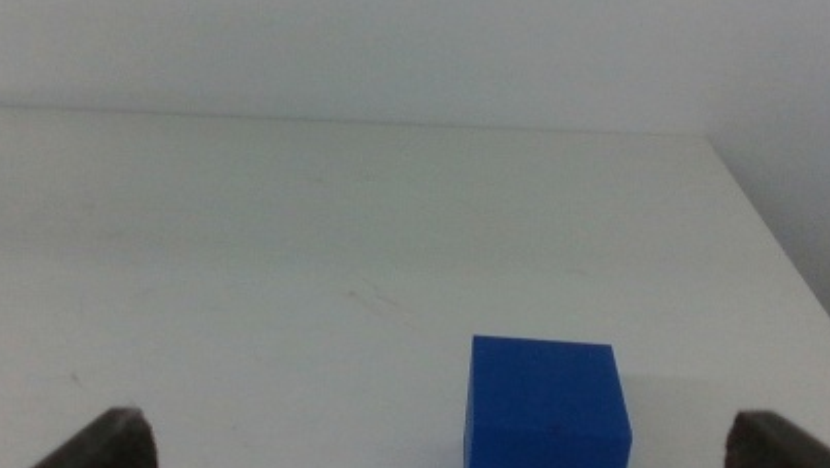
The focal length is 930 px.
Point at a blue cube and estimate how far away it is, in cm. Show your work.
Position in the image: (546, 440)
Opposite edges: (464, 437), (630, 449)
Span in pixels = sqrt((630 - 464)**2 + (449 - 437)**2) = 166 px
True span ~ 5.1 cm
Distance = focal length * true span / span in pixels = 930 * 5.1 / 166 = 28.6 cm
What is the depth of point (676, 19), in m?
0.614
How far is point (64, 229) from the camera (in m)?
0.495
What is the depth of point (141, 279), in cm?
45.5
